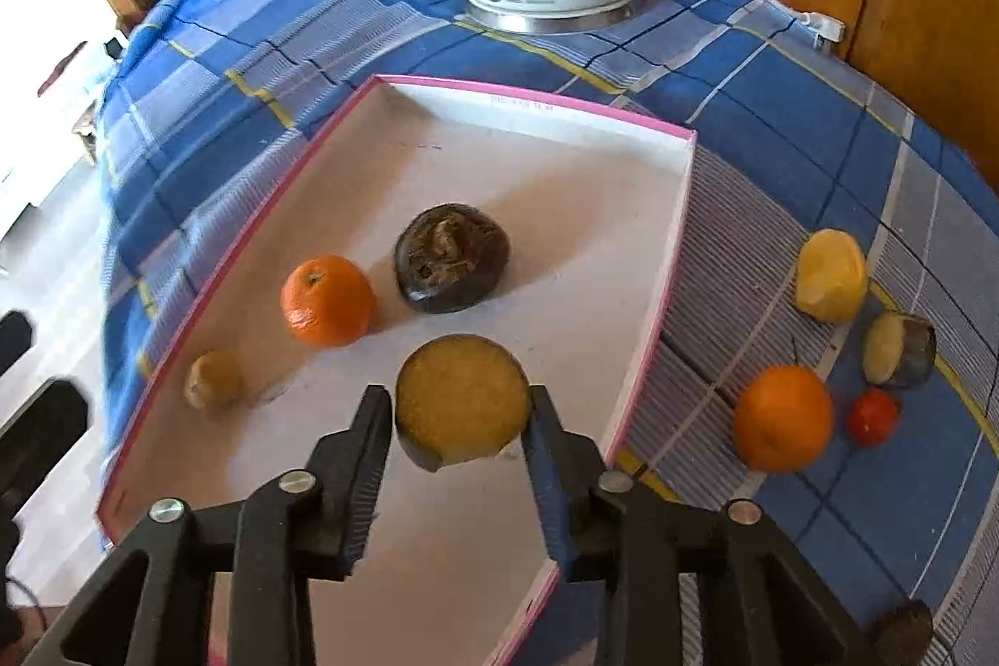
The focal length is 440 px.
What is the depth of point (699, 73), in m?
0.239
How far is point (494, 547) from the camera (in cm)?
14.1
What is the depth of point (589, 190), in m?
0.209
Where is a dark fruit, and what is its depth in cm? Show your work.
Position in the image: (450, 258)
Edge pixels: (394, 258), (508, 258)
Size in the image = 508 - 394 = 114 px
True size ~ 4.7 cm
Depth = focal length * true size / size in the image = 440 * 4.7 / 114 = 18.1 cm
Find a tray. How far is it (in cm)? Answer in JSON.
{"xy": [586, 187], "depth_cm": 21.0}
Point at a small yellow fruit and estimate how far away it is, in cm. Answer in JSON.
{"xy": [213, 386], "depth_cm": 17.6}
